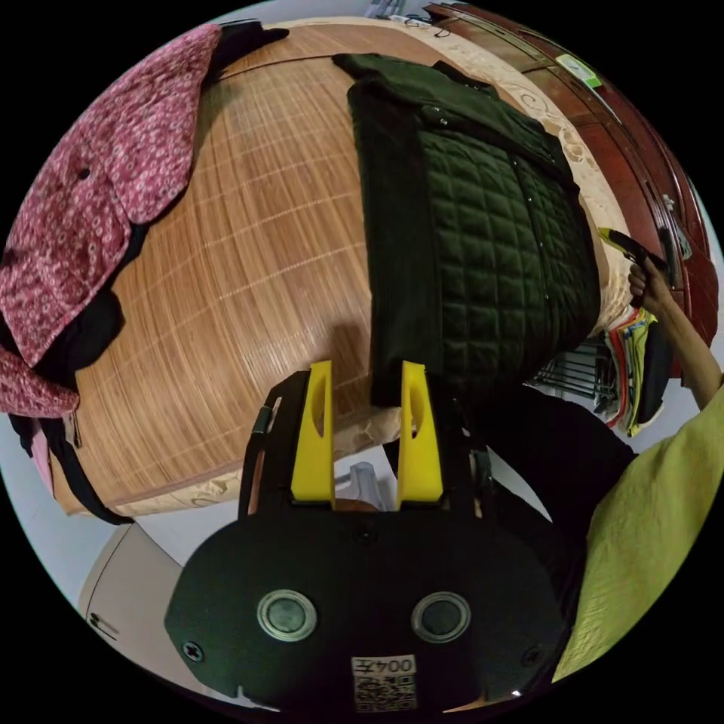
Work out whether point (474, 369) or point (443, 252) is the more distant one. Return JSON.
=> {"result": "point (474, 369)"}
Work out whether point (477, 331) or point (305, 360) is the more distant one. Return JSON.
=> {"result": "point (477, 331)"}
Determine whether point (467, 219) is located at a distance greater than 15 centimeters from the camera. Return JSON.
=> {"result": true}
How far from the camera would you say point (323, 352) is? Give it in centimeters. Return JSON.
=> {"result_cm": 23.6}
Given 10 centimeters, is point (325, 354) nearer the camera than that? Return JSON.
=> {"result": false}
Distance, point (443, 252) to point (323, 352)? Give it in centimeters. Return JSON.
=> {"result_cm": 21.7}
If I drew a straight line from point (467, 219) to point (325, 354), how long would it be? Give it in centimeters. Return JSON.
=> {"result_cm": 29.5}
